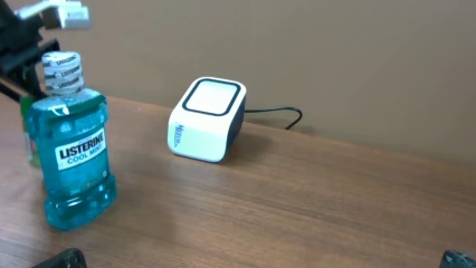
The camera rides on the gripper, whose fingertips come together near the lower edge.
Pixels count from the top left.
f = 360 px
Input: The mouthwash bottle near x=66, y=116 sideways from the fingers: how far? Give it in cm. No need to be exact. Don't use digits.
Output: left eighteen centimetres
